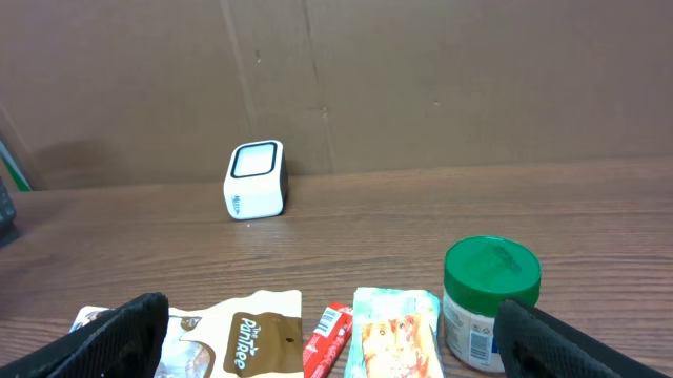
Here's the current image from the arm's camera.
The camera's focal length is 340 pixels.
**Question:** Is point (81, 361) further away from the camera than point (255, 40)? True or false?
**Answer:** false

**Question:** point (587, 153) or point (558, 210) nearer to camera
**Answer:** I'd say point (558, 210).

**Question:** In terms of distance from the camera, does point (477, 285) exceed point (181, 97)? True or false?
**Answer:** false

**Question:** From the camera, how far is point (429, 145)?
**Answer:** It's roughly 0.598 meters from the lens.

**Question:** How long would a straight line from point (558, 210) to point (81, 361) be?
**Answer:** Roughly 0.506 meters.

